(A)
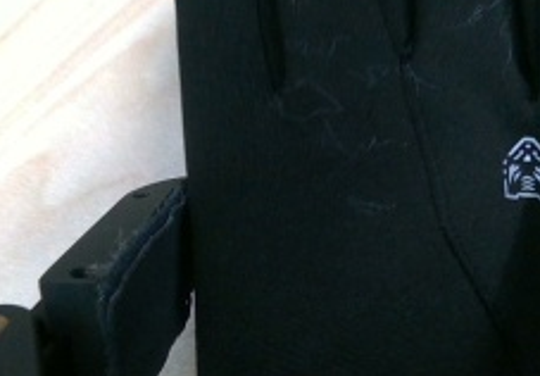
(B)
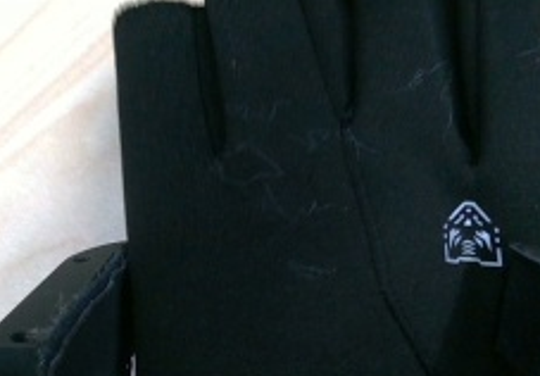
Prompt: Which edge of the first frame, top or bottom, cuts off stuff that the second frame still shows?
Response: Top.

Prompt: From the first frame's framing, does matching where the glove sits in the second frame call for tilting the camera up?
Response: Yes.

